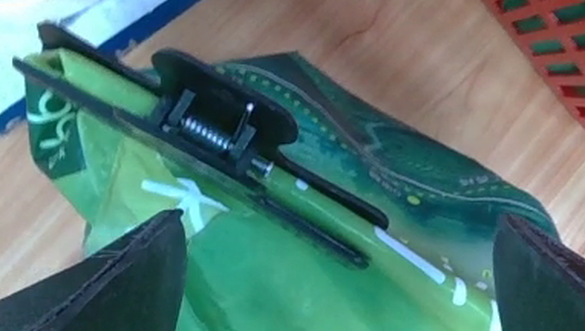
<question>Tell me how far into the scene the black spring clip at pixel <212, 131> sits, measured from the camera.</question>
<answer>about 0.151 m</answer>
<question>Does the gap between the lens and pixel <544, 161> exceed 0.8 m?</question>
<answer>no</answer>
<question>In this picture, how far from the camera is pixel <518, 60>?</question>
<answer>about 0.368 m</answer>
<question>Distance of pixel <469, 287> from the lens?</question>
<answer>about 0.169 m</answer>
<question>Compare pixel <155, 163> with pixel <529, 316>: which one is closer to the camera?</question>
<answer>pixel <529, 316></answer>
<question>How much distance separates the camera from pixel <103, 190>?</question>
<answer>about 0.188 m</answer>
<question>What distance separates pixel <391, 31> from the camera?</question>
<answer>about 0.361 m</answer>
